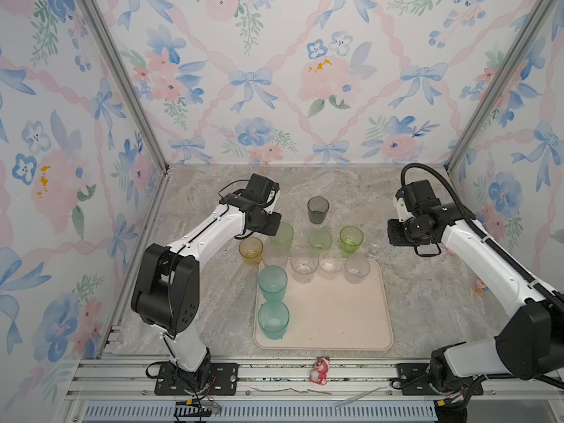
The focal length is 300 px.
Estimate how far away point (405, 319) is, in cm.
85.9
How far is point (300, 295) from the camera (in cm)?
90.3
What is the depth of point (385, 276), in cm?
93.9
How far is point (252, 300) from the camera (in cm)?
88.8
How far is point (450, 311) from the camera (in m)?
0.873
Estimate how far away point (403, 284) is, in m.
0.927
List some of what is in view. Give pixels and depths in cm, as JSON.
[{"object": "clear textured cup", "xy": [331, 262], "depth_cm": 95.0}, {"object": "clear smooth cup", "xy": [304, 263], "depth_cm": 95.5}, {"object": "clear cup", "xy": [378, 246], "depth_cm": 99.9}, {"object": "clear cup", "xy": [363, 219], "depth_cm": 108.4}, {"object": "bright green cup", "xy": [351, 238], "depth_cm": 101.8}, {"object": "smoky grey cup", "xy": [317, 206], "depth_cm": 110.8}]
